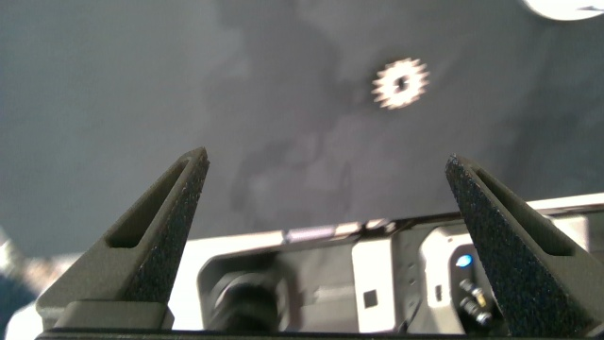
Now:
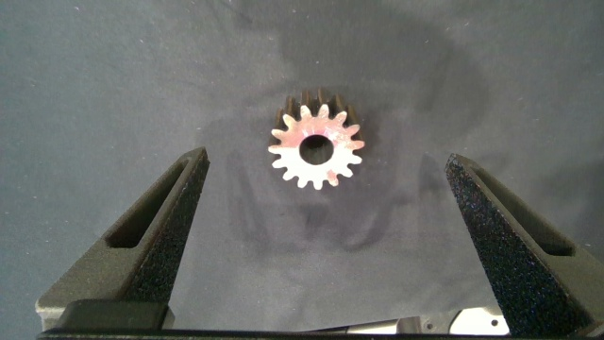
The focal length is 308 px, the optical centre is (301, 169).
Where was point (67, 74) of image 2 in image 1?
[271, 21]
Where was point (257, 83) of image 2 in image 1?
[371, 46]
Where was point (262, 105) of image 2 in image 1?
[370, 59]
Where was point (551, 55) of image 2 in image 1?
[508, 56]
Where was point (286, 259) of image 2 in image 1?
[350, 163]
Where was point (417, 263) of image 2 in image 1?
[423, 175]
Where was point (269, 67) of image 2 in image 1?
[380, 38]
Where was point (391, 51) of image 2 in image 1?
[439, 41]
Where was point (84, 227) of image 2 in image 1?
[231, 124]
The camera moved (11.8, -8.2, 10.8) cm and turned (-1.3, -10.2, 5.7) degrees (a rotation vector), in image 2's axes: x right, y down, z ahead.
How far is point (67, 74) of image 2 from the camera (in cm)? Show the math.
In image 1: (271, 21)
Lens distortion: small
With the camera's turn undone = (271, 21) rotated by (1.3, 10.2, -5.7) degrees = (311, 14)
Shift in x = 311 - 67 = 244 px
Pixels from centre = 311 - 301 = 10 px
Depth = (focal length × move right - pixels from centre × move ahead) / shift = (308 × 11.8 - 10 × 10.8) / 244 = (3634.4 - 108) / 244 = 3526.4 / 244 = 14.5 cm
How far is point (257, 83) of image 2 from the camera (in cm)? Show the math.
In image 1: (371, 46)
Lens distortion: small
With the camera's turn undone = (371, 46) rotated by (1.3, 10.2, -5.7) degrees = (419, 21)
Shift in x = 419 - 257 = 162 px
Pixels from centre = 419 - 301 = 118 px
Depth = (focal length × move right - pixels from centre × move ahead) / shift = (308 × 11.8 - 118 × 10.8) / 162 = (3634.4 - 1274.4) / 162 = 2360 / 162 = 14.6 cm
